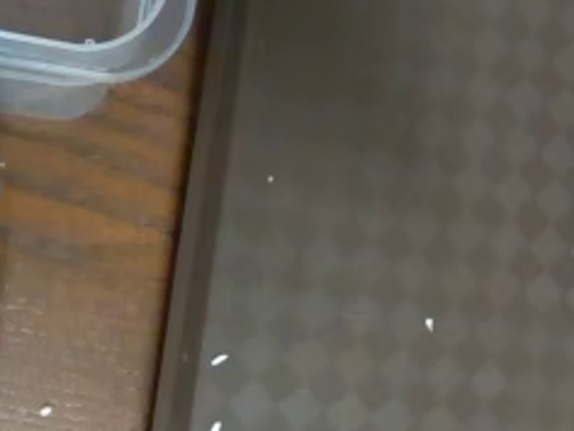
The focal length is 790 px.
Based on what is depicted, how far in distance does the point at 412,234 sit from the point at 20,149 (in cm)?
14.0

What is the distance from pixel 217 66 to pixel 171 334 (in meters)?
0.093

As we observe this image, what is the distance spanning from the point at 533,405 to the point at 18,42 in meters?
0.227

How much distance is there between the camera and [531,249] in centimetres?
30.6

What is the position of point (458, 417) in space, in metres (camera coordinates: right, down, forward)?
(0.062, 0.074, 0.291)

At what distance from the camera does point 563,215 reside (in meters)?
0.312

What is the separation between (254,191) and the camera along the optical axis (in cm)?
27.6

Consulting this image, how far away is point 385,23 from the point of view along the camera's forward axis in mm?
297

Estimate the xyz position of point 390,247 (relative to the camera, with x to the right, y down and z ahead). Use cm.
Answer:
(3.6, 1.2, 28.9)

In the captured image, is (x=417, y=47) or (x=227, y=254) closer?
(x=227, y=254)

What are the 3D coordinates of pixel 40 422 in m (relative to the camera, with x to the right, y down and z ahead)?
(-0.081, 0.068, 0.248)

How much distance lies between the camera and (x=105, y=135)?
0.264m

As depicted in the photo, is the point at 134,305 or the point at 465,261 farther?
the point at 465,261

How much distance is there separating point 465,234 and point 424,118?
0.045 metres

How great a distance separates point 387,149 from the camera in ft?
0.960

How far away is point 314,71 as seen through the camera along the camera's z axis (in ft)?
0.942

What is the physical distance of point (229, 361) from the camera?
0.267 m

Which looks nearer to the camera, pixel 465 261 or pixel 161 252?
pixel 161 252

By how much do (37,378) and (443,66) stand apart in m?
0.183

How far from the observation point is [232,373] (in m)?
0.267

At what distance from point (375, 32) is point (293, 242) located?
82 mm
